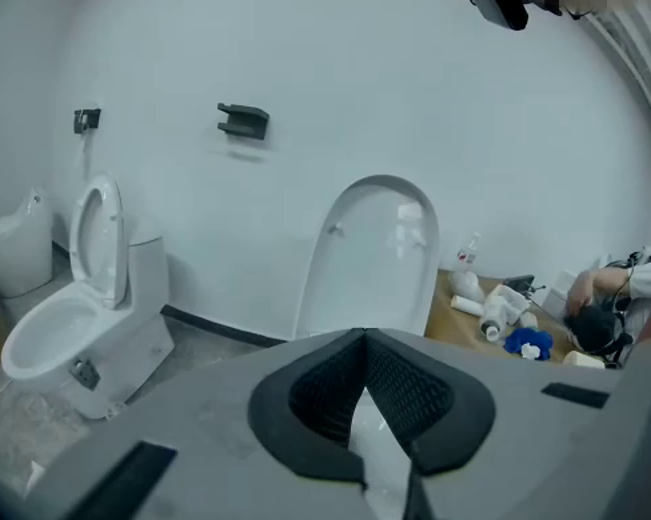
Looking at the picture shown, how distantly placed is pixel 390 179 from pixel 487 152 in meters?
0.549

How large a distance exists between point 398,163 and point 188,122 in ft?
2.810

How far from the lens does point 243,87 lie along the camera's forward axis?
0.576 meters

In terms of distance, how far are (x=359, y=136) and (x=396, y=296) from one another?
0.562 metres

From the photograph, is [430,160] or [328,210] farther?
[430,160]

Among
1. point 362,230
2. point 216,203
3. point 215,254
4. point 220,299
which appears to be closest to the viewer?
point 362,230

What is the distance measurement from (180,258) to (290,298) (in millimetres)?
559

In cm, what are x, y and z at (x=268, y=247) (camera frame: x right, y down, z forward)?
(-23.2, -4.9, 82.5)

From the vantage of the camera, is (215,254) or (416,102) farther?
(215,254)

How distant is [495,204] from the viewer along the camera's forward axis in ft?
2.197

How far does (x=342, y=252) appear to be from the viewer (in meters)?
0.531

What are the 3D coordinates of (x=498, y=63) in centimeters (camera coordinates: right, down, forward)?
(70.3, -82.0, 40.7)

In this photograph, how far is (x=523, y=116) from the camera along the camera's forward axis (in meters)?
0.486

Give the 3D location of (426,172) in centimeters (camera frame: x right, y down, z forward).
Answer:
(37.7, -32.8, 65.3)

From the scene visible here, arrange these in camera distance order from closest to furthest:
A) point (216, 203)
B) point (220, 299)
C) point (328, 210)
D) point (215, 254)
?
1. point (328, 210)
2. point (216, 203)
3. point (215, 254)
4. point (220, 299)

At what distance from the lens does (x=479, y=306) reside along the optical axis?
0.511 meters

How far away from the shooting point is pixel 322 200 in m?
0.731

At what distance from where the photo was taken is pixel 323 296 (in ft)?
1.831

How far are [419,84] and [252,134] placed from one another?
0.645 meters

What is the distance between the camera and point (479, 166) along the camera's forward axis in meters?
0.614

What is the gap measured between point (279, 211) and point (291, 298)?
15.24 inches

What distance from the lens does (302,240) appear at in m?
0.800

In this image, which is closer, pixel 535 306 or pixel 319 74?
pixel 319 74
